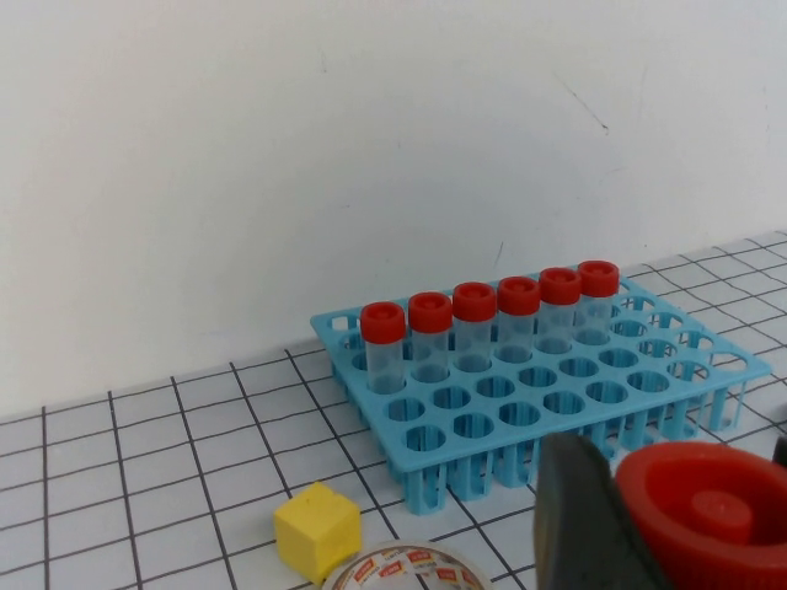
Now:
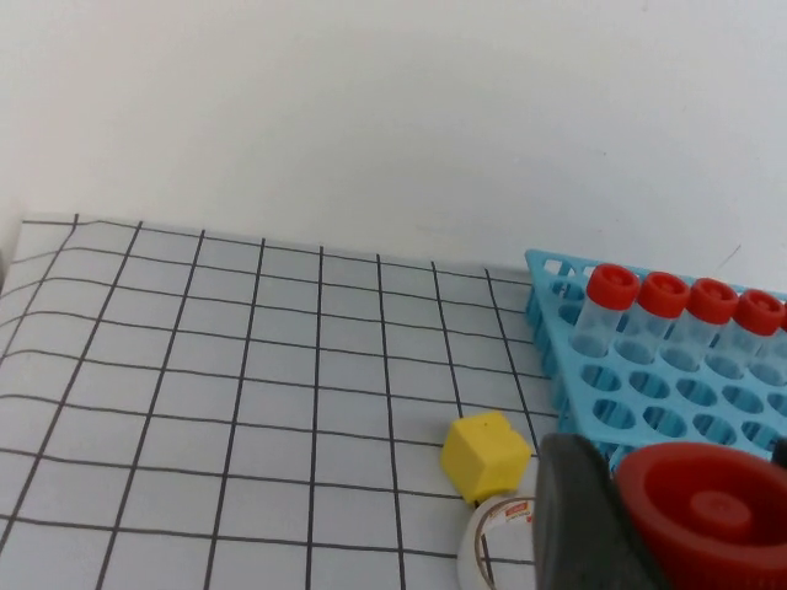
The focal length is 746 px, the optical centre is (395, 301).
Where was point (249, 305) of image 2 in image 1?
[40, 481]
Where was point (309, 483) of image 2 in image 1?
out of view
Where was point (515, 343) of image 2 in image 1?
[331, 408]
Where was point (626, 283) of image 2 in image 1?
[392, 315]
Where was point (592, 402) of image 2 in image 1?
[402, 436]
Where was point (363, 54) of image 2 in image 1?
[71, 192]
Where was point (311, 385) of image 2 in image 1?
[126, 536]
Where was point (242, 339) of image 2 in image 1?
[40, 520]
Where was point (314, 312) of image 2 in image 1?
[115, 461]
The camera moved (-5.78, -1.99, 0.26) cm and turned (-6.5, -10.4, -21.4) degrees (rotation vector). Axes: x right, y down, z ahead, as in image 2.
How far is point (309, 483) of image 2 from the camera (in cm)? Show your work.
In image 1: out of view, so can't triangulate
Depth by eye ≈ 44.6 cm
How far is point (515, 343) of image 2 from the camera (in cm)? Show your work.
In image 1: (331, 408)
Lens distortion: small
Without the rotation = (331, 408) rotated by (6.5, 10.4, 21.4) degrees = (445, 319)
Parallax in x = 445 − 515 = -70 px
Pixels from centre = 445 − 395 = 50 px
Depth = (focal length × move right − pixels from centre × move ahead) / parallax = (746 × (-5.78) − 50 × 0.26) / (-70) = (-4311.88 − 13) / (-70) = -4324.88 / (-70) = 61.8 cm
